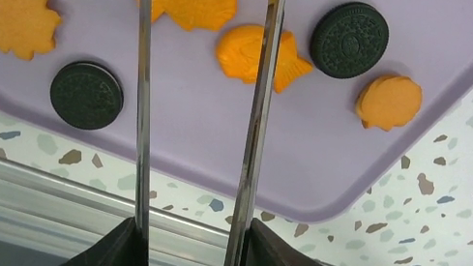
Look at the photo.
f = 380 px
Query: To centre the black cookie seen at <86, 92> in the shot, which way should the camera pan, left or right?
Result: left
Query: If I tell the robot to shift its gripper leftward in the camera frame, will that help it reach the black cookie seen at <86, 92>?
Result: yes
